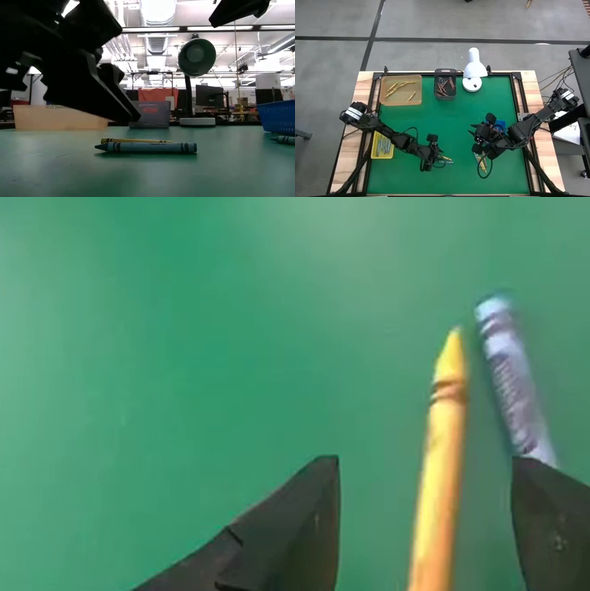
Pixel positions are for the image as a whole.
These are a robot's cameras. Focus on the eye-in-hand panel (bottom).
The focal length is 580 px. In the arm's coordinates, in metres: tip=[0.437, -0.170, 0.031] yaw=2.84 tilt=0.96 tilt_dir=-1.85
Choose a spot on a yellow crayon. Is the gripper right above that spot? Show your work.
Yellow crayon: pixel (433, 503)
Spot straight below the gripper: (425, 520)
Error right in the picture ≈ 0.002 m
Error up in the picture ≈ 0.004 m
Picture right, in the arm's axes = (cos(yaw), sin(yaw)) = (cos(2.84), sin(2.84)) = (-0.955, 0.297)
Picture up, in the arm's axes = (-sin(yaw), cos(yaw)) = (-0.297, -0.955)
Move = error right × picture right + error up × picture up = 0.002 × (-0.955, 0.297) + 0.004 × (-0.297, -0.955) = (-0.003, -0.003) m
New position = tip + move = (0.437, -0.170) + (-0.003, -0.003) = (0.434, -0.173) m
Length of the move = √((-0.003)² + (-0.003)²) = 0.004 m
Lined up (within 0.02 m)? 0.004 < 0.02, so yes
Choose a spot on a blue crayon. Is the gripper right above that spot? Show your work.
Blue crayon: pixel (513, 385)
Spot straight below the gripper: (425, 520)
Error right in the picture ≈ 0.023 m
Error up in the picture ≈ 0.034 m
Picture right, in the arm's axes = (cos(yaw), sin(yaw)) = (cos(2.84), sin(2.84)) = (-0.955, 0.297)
Picture up, in the arm's axes = (-sin(yaw), cos(yaw)) = (-0.297, -0.955)
Move = error right × picture right + error up × picture up = 0.023 × (-0.955, 0.297) + 0.034 × (-0.297, -0.955) = (-0.032, -0.026) m
New position = tip + move = (0.437, -0.170) + (-0.032, -0.026) = (0.405, -0.196) m
Length of the move = √((-0.032)² + (-0.026)²) = 0.041 m
Lined up (within 0.02 m)? 0.041 ≥ 0.02, so no
